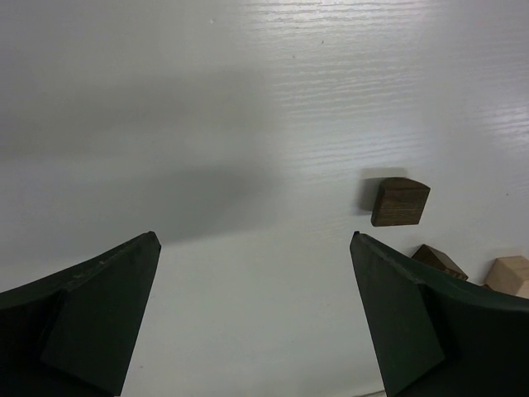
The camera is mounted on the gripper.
Q1. Should I tell a person facing the camera to turn to their left from the dark block at (402, 196) to find the tan cube at (507, 277)?
A1. Yes.

Q2. If the gripper were lined up over the dark block at (402, 196) but meant to reach the tan cube at (507, 277), which way should it shift in the image, right or left?
A2. Right.

Q3. If the items were numbered upward starting from the bottom of the picture, which of the tan cube at (507, 277) or the dark block at (402, 196) gets the larger number?
A3. The dark block.

